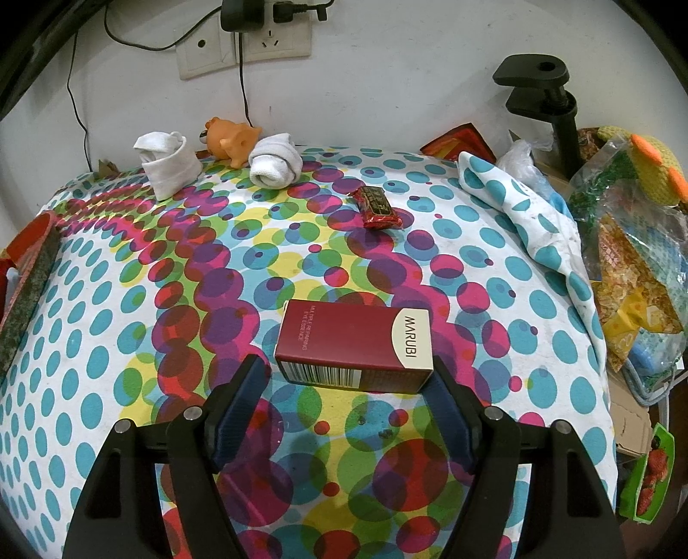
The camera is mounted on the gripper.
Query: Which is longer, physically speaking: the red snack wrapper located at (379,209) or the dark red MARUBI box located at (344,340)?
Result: dark red MARUBI box
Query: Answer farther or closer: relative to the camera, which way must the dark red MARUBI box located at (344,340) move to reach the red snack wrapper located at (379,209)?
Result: farther
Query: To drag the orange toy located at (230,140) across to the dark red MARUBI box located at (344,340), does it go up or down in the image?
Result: down
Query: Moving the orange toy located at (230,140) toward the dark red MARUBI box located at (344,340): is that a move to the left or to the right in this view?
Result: right
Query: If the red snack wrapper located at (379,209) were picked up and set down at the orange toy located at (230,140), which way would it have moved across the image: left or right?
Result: left
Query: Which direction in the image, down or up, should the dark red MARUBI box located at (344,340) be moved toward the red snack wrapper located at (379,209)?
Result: up
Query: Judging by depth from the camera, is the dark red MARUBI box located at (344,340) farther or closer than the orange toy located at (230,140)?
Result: closer
